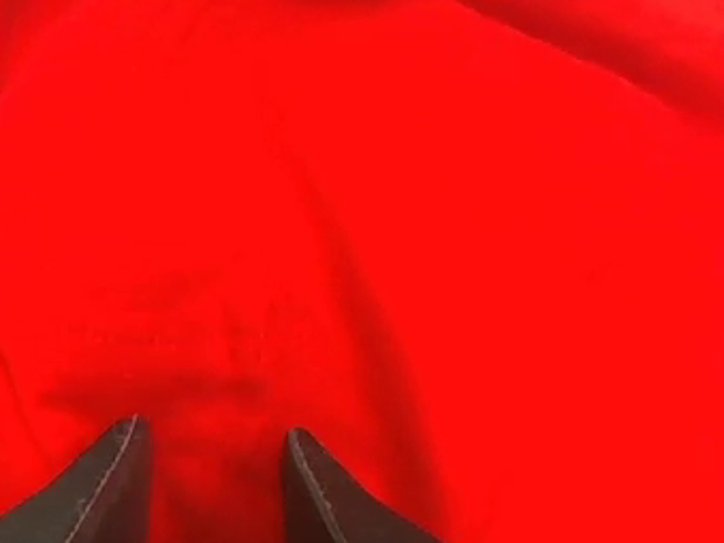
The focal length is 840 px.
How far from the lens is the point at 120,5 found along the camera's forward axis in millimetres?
164

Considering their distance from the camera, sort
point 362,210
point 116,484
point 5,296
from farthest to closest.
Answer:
point 362,210, point 5,296, point 116,484

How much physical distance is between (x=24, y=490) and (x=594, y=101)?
13.3 cm

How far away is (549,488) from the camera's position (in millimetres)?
155

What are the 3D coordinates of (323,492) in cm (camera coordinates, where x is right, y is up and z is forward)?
(-0.5, -2.8, 10.6)

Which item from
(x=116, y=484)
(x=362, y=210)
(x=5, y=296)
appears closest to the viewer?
(x=116, y=484)

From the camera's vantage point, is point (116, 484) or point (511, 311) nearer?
point (116, 484)

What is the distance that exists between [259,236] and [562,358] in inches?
2.38

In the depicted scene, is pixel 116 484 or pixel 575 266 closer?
pixel 116 484

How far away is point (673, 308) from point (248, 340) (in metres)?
0.082

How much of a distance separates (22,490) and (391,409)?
6.5 centimetres

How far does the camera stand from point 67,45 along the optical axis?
0.521ft

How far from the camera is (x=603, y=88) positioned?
0.596 feet

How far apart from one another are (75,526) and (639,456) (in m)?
0.111

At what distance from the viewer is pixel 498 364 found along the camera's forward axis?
15.8 cm

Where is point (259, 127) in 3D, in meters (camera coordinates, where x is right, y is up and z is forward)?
(-0.020, 0.028, 0.163)

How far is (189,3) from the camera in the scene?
0.549 ft

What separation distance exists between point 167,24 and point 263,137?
0.099 ft

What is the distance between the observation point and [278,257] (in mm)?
155

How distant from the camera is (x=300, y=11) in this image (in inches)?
6.80

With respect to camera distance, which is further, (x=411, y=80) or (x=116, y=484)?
(x=411, y=80)

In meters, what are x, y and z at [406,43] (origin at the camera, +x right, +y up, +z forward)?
(0.008, 0.045, 0.176)

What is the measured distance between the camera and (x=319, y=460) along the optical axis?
120 mm
